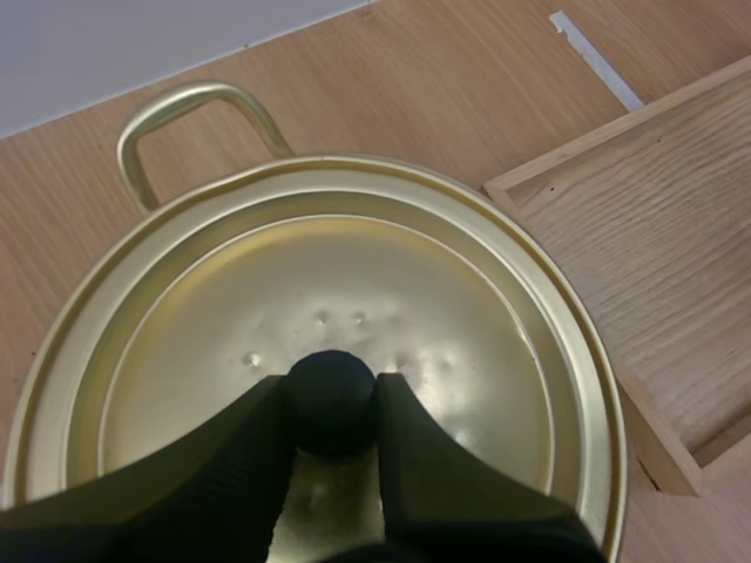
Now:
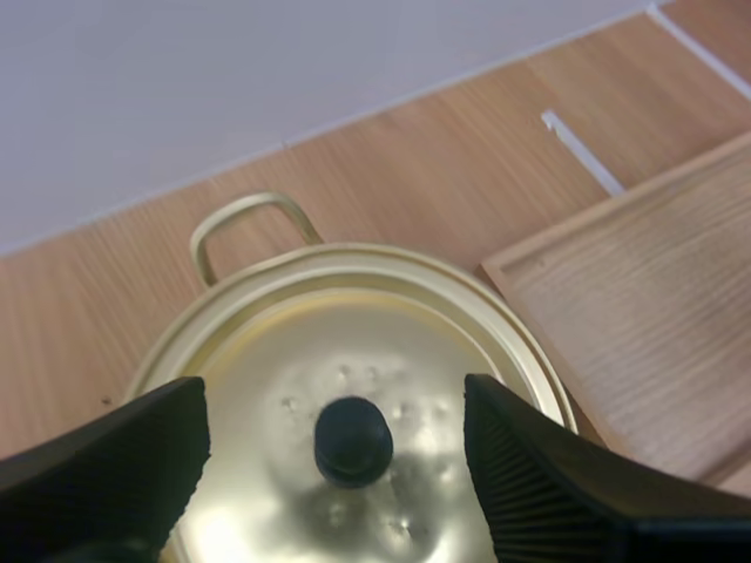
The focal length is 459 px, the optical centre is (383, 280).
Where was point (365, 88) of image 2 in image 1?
out of view
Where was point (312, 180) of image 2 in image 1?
[279, 89]
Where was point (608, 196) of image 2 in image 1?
[626, 111]
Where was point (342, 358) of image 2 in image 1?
[319, 301]
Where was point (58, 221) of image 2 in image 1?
out of view
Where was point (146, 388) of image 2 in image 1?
[64, 345]
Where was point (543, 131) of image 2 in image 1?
[552, 35]
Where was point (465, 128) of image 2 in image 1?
[461, 28]
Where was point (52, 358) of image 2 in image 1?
out of view
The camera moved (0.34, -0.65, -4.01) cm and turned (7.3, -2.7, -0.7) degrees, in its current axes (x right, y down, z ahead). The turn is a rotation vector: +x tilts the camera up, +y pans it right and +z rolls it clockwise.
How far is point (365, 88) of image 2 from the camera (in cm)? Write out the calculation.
Match in image 1: out of view, so can't triangulate
Depth ≈ 31.1 cm
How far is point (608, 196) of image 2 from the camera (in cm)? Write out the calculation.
Match in image 1: (626, 111)
Lens distortion: small
Corrected for the turn = (626, 111) rotated by (-7.3, 2.7, 0.7) degrees = (646, 174)
Disparity in x = 646 - 608 = 38 px
Pixels from centre = 646 - 383 = 263 px
Depth = (focal length · move right - pixels from centre · move ahead) / disparity = (459 · 0.34 - 263 · (-4.01)) / 38 = (156.06 - (-1054.63)) / 38 = 1210.69 / 38 = 31.9 cm
